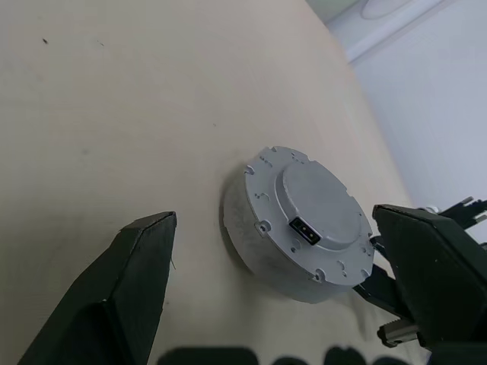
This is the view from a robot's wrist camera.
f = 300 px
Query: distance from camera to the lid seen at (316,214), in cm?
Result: 14.5 centimeters
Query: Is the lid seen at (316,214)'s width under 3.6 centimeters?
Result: nope
